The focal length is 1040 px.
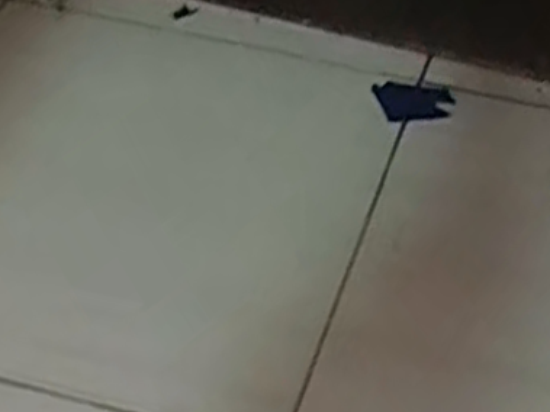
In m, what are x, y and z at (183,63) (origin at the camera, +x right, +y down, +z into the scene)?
(-0.083, -0.131, 0.970)

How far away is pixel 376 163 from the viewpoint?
84.7 centimetres

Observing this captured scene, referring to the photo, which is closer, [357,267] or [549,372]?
[549,372]

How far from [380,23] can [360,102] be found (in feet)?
0.58

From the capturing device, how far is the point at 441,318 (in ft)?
2.41

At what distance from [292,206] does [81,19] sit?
0.31 m

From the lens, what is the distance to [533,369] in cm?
70.3

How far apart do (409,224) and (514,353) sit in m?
0.13

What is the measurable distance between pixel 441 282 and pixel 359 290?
2.42 inches

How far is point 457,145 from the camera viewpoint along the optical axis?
848 mm

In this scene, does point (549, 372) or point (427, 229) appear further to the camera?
point (427, 229)

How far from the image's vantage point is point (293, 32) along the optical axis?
95.8 centimetres

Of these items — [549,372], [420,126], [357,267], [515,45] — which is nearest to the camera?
[549,372]

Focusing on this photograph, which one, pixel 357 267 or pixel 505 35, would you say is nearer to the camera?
pixel 357 267

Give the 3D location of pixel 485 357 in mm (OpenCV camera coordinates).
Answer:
(148, 107, 719)

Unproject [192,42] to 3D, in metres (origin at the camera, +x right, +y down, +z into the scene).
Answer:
(-0.076, -0.151, 0.979)

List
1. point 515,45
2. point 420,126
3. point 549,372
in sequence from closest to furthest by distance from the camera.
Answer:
1. point 549,372
2. point 420,126
3. point 515,45

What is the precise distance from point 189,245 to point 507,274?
259 mm

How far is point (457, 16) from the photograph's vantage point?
977 mm

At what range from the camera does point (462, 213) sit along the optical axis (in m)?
0.78

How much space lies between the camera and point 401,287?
75.5 cm

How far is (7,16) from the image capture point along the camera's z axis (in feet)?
3.27

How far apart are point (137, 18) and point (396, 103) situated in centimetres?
27.5
